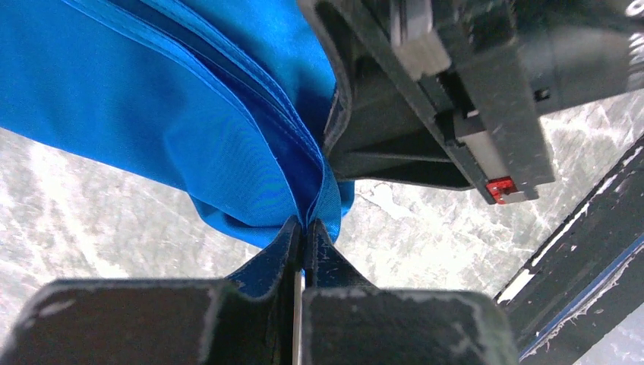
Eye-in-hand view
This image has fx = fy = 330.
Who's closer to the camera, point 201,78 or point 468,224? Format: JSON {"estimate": "point 201,78"}
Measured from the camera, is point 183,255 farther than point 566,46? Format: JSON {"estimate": true}
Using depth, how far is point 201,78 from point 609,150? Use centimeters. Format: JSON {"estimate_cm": 24.1}
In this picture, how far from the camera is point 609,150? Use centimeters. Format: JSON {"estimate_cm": 20.2}
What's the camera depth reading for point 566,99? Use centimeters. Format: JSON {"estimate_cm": 7.6}
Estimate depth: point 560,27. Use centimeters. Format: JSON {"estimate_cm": 6.5}
